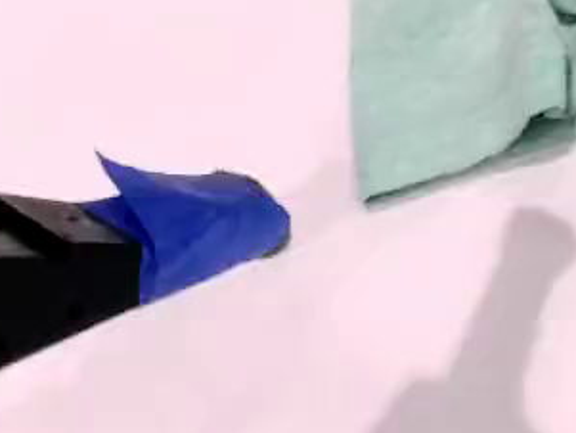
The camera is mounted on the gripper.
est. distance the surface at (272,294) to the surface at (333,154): 0.04 m
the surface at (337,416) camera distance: 0.17 m
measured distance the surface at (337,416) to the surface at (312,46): 0.10 m
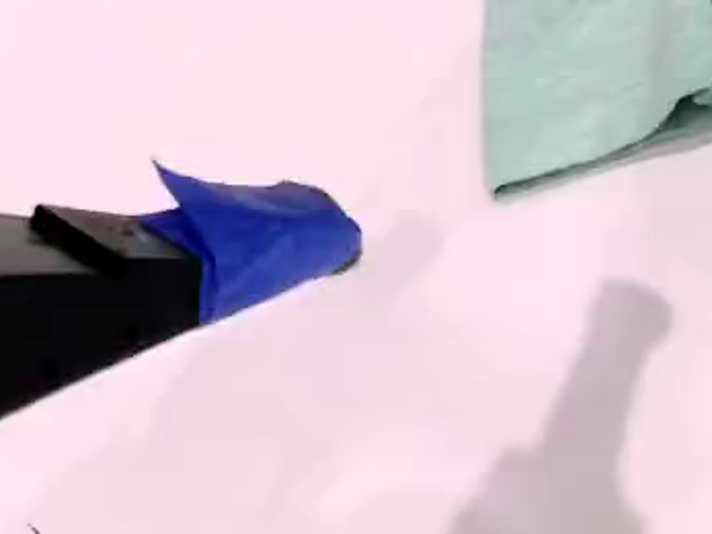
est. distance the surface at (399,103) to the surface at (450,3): 0.03 m
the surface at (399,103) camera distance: 0.21 m
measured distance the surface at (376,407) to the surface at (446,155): 0.06 m
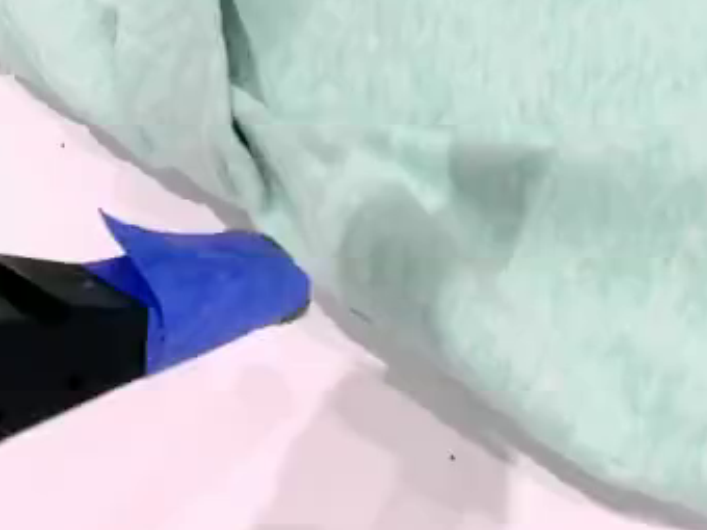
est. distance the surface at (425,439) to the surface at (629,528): 0.03 m
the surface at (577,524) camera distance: 0.12 m
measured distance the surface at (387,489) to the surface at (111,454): 0.06 m
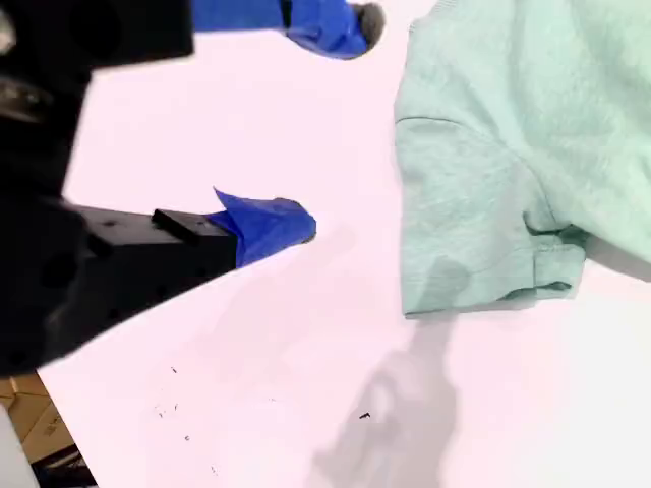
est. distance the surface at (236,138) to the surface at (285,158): 0.05 m
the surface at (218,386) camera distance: 0.22 m
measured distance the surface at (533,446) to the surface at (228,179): 0.22 m
